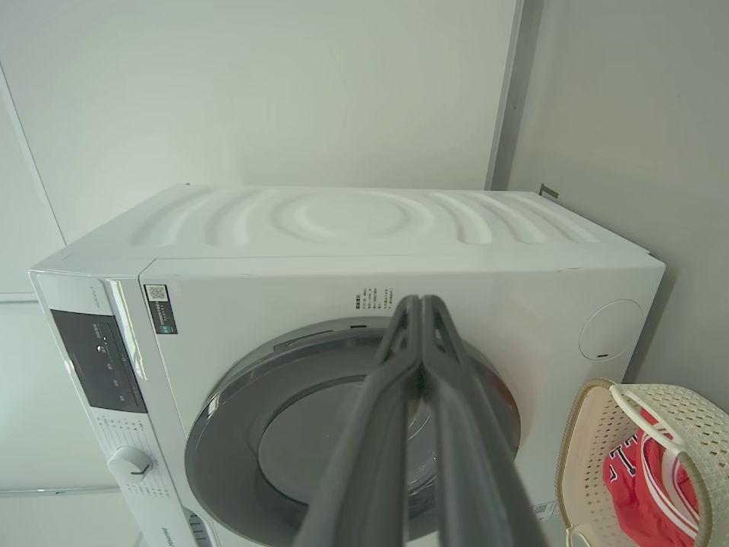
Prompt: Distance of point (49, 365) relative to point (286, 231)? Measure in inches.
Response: roughly 43.6 inches

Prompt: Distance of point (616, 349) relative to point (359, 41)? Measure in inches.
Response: roughly 31.6 inches

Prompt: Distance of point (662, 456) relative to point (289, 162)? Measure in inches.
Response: roughly 36.8 inches

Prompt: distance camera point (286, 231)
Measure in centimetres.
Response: roughly 57.1 centimetres

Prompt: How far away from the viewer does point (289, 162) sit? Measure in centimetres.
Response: roughly 96.2 centimetres

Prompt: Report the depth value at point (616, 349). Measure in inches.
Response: roughly 18.9 inches

